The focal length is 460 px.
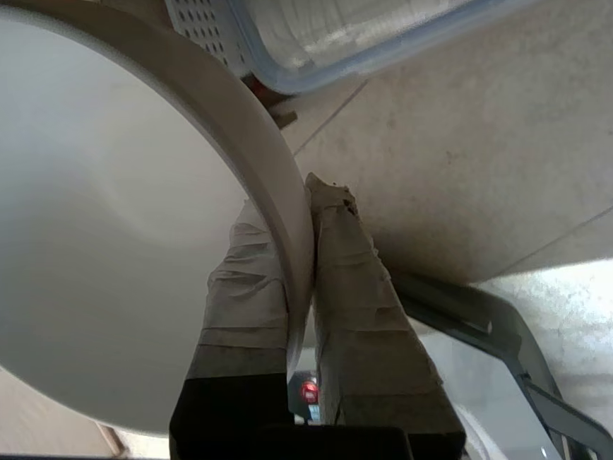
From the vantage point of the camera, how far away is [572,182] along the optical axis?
1.944 feet

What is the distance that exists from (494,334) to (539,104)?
0.275 meters

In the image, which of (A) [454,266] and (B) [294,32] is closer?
(B) [294,32]

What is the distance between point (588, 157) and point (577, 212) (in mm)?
73

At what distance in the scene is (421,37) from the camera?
322mm

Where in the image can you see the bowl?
(37,199)

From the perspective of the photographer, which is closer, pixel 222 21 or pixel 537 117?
pixel 222 21

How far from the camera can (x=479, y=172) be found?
61.8cm

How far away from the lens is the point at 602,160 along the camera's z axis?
57.1cm

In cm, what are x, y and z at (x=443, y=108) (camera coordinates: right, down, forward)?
(17.3, -15.4, 59.2)

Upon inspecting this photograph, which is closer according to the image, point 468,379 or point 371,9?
point 371,9

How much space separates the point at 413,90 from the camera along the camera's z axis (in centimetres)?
59.3

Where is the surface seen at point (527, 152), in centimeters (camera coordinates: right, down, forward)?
(27.2, -9.7, 58.9)

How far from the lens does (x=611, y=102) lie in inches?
21.14

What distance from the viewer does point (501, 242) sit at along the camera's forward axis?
65.5 centimetres

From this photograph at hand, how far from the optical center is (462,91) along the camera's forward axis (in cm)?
57.6

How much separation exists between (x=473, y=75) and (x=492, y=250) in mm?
243

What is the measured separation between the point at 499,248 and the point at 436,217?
0.094m
